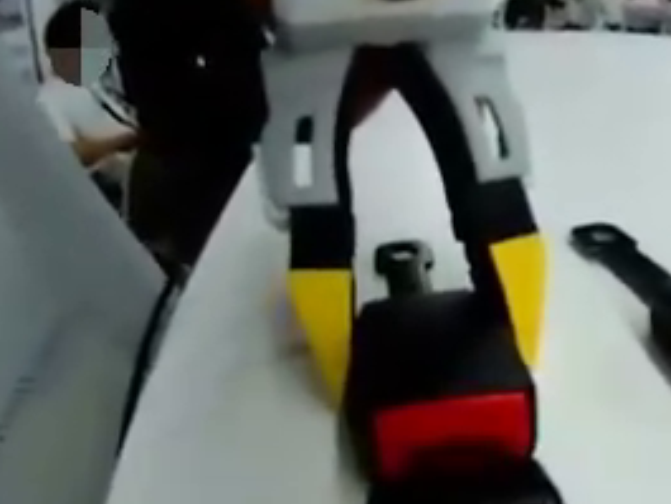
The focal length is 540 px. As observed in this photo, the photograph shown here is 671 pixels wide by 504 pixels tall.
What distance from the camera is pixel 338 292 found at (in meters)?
0.175

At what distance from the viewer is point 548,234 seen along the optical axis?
0.891 ft

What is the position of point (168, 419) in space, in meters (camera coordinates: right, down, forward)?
(-0.068, 0.062, 0.195)

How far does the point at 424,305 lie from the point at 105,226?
178 mm

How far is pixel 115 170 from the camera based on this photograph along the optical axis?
173.4cm

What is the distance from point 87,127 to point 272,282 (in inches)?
67.19

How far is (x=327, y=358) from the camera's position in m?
0.175

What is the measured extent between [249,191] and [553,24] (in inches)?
213.77

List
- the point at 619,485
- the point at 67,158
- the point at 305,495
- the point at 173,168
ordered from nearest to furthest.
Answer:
the point at 619,485 → the point at 305,495 → the point at 67,158 → the point at 173,168

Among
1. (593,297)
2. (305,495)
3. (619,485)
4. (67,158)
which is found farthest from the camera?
(67,158)

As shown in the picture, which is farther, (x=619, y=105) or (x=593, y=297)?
(x=619, y=105)

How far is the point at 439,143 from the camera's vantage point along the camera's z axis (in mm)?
203

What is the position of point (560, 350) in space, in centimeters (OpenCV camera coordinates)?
(8.5, 3.7, 18.7)

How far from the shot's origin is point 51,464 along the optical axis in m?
0.171

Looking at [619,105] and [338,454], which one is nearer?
[338,454]

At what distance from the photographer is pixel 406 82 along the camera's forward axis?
20.8 cm

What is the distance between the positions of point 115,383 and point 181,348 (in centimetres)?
3.5

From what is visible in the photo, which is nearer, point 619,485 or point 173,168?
point 619,485

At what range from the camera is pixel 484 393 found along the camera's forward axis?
0.132m

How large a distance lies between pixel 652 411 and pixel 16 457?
0.226 metres

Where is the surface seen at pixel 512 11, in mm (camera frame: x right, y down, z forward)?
(1693, -2590, 4990)

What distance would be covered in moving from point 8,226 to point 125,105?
981mm

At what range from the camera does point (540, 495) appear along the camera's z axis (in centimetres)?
10.8
